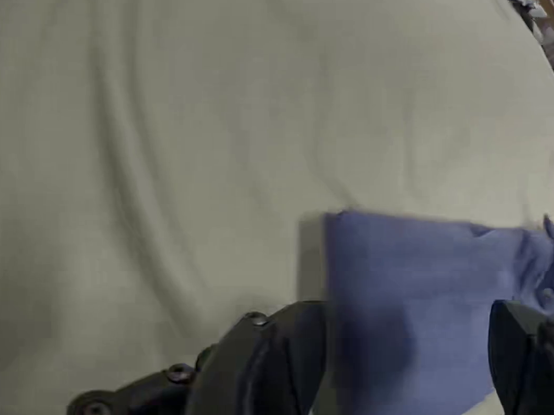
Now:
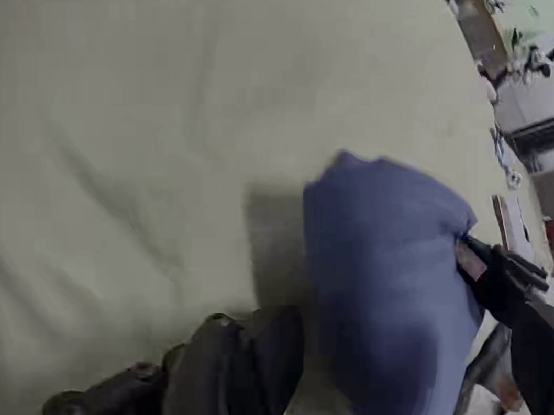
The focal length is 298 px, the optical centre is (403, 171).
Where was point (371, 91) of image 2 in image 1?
[498, 144]
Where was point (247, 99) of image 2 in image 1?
[438, 160]
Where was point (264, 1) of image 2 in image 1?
[430, 83]
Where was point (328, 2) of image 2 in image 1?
[463, 73]
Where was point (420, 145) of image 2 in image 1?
[531, 183]
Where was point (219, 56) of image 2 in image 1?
[419, 131]
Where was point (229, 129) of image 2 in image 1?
[433, 181]
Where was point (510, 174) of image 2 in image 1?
out of view
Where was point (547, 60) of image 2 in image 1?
out of view
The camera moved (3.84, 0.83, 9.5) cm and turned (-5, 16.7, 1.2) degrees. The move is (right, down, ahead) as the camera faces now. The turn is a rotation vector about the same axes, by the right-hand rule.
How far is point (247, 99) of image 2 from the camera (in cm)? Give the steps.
In image 1: (438, 160)
Lens distortion: too large to triangulate
Depth by eye ≈ 13.7 cm
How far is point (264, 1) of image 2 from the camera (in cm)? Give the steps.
In image 1: (430, 83)
Lens distortion: too large to triangulate
Depth by eye ≈ 16.7 cm
